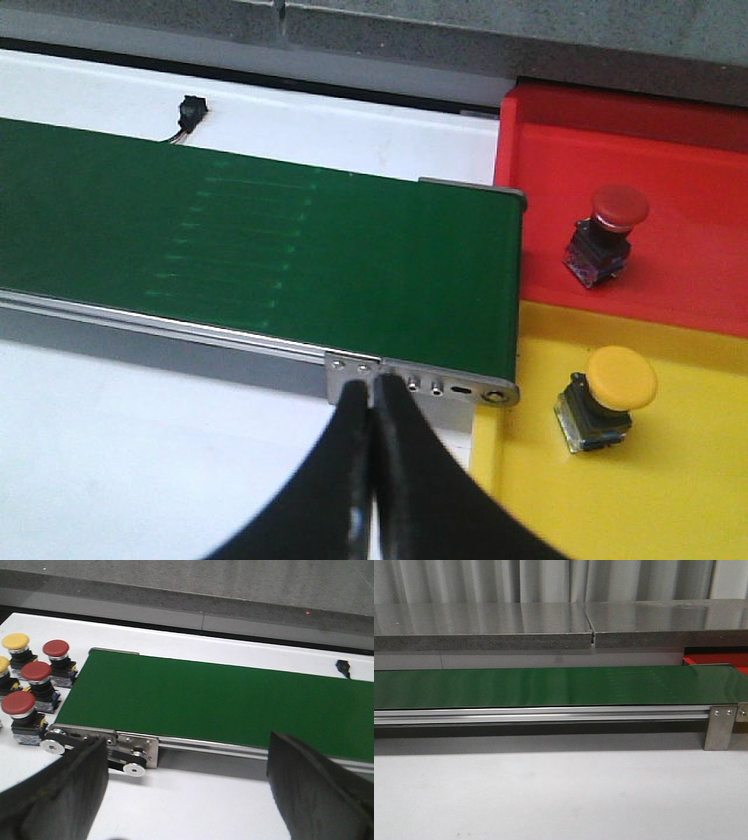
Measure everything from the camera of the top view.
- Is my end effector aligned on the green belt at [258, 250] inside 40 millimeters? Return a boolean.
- False
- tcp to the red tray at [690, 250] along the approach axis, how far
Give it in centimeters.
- About 34.9 centimeters, forward only.
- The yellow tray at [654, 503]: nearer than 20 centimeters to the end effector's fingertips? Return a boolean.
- False
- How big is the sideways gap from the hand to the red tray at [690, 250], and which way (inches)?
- About 10.0 inches to the right, I think.
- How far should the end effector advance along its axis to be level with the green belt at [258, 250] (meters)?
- I'd say 0.259 meters.
